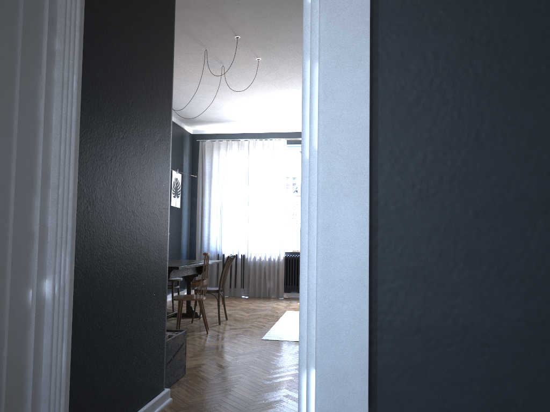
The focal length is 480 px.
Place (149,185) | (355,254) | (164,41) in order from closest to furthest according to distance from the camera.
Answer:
(355,254)
(149,185)
(164,41)

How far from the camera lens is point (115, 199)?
228 cm

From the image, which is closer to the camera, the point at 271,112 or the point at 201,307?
the point at 201,307

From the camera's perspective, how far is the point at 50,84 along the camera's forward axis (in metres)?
1.79

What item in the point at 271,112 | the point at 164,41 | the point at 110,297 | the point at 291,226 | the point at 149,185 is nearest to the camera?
the point at 110,297

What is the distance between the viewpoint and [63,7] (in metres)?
1.83

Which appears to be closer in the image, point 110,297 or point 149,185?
point 110,297

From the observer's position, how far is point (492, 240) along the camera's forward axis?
68cm

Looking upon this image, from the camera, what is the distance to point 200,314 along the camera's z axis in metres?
5.93

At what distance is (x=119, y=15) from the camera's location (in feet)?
7.57

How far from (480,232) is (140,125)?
2181 mm

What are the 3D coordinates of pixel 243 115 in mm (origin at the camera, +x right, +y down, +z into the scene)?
(-506, -1579, 7667)

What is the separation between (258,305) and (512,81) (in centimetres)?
681

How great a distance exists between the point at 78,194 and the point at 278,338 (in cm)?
328

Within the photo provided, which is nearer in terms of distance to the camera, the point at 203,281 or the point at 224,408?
the point at 224,408

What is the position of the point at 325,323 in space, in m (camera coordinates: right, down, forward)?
(0.07, 0.16, 0.68)

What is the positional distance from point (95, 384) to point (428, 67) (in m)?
1.99

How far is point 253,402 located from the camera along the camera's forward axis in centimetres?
293

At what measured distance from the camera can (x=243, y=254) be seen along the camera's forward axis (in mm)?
8403

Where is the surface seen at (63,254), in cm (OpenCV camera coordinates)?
(-80, 15, 179)

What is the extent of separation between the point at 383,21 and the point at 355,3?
0.18 feet

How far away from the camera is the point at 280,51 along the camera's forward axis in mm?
5051

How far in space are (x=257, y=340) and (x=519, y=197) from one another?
4.27 metres
